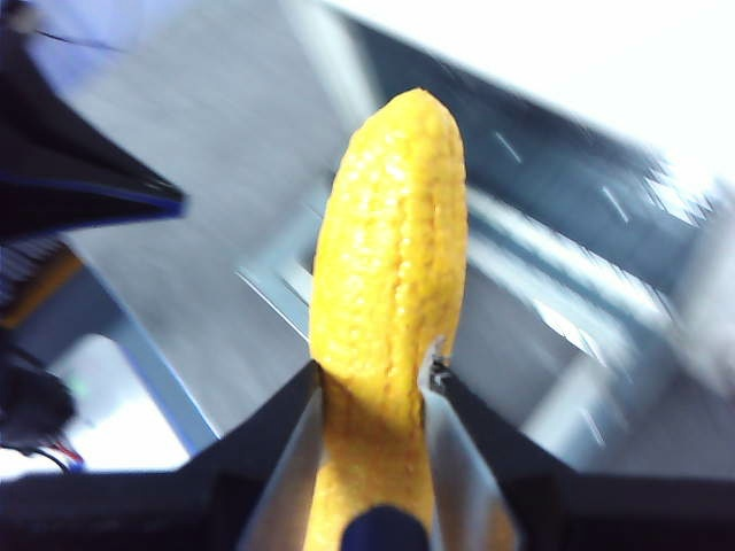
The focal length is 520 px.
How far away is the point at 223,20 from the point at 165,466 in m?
0.551

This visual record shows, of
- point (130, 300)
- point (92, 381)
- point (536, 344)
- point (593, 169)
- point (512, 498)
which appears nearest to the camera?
point (512, 498)

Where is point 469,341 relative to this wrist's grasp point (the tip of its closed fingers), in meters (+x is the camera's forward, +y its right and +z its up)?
(0.272, 0.073, -0.027)

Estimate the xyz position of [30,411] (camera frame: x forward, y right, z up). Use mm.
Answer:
(427, -285, -113)

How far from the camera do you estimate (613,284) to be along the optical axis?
1.111 ft

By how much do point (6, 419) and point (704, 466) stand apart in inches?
19.72

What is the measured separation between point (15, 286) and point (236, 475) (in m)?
1.897

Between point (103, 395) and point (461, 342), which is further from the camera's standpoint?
point (103, 395)

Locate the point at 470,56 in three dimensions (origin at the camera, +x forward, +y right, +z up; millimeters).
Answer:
(256, 46, 107)

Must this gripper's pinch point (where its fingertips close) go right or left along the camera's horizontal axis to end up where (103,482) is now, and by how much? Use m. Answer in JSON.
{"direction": "left", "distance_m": 0.029}

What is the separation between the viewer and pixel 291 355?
0.442 metres

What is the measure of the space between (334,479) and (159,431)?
379mm

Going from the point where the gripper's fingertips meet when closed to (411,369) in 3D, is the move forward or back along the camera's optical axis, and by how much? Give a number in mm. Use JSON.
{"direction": "back", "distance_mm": 18}

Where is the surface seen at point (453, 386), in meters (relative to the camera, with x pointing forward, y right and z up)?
(0.113, 0.017, -0.025)

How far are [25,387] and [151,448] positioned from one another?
0.365 feet

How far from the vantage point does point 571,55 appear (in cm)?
23.3

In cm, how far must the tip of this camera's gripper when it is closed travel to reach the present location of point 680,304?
23.8

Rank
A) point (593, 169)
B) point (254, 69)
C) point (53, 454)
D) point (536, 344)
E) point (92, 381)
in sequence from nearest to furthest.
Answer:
point (536, 344), point (593, 169), point (53, 454), point (92, 381), point (254, 69)

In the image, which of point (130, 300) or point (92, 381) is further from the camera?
point (130, 300)

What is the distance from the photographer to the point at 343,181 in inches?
4.72

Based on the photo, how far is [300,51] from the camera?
612 millimetres

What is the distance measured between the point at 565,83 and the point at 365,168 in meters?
0.153

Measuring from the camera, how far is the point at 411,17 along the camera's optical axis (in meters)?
0.273

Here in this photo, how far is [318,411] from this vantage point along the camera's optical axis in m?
0.112

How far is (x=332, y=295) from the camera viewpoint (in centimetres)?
11.8

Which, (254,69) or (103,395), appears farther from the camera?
(254,69)

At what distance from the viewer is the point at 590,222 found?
0.396 metres
